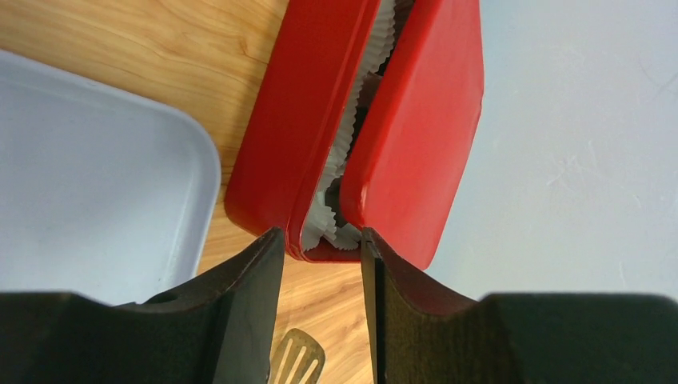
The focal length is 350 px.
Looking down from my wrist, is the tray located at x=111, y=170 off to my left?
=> Yes.
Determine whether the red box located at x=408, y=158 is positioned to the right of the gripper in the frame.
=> Yes.
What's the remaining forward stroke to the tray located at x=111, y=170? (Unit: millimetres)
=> ~18 millimetres.
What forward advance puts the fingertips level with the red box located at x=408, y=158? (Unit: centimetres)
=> ~6.0 centimetres.
